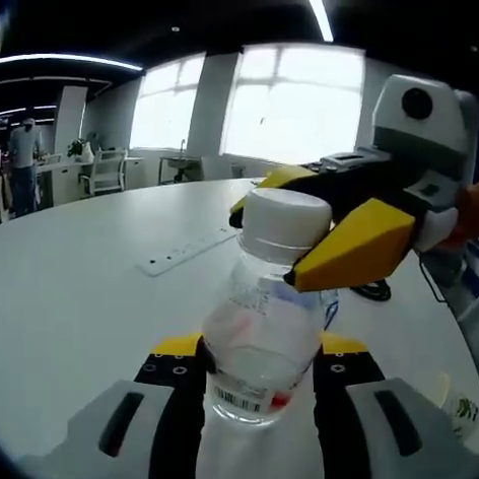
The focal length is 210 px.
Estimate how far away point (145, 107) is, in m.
3.17
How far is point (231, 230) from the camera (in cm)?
54.4
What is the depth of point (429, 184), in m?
0.09
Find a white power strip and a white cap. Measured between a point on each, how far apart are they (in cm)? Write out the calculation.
White power strip: at (155, 264), depth ≈ 33.6 cm
White cap: at (284, 222), depth ≈ 6.8 cm
Offset across the image ≈ 19.3 cm
Depth offset = 33.6 - 6.8 = 26.8 cm
Distance = √(offset across the image² + depth offset²) = √(19.3² + 26.8²) = 33.0 cm
